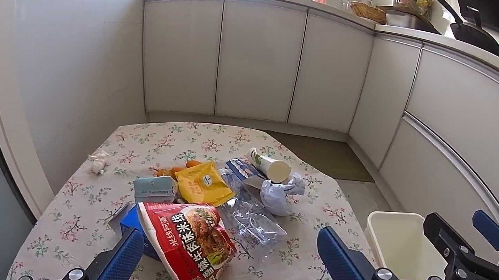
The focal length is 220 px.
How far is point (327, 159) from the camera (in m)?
1.052
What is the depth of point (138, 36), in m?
0.822
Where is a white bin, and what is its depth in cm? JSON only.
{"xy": [402, 242], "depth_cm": 41.1}
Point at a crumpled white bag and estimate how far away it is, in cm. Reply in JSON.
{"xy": [277, 195], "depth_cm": 32.4}
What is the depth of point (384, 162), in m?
0.814
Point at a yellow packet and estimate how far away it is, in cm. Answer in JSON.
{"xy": [202, 187], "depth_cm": 35.0}
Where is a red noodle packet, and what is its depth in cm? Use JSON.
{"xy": [190, 249], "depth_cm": 22.0}
